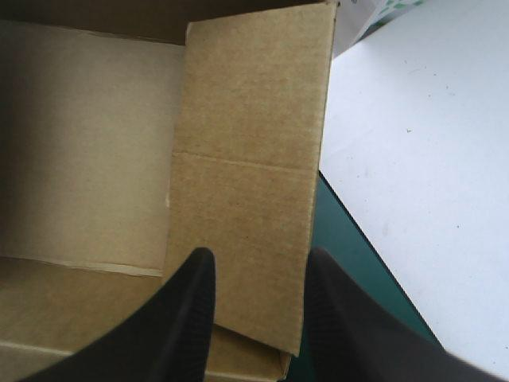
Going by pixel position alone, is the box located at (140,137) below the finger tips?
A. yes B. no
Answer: B.
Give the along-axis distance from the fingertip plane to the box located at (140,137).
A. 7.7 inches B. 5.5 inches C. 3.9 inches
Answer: B.
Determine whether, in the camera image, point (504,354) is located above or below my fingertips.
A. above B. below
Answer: B.
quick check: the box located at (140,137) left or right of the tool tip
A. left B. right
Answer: A.
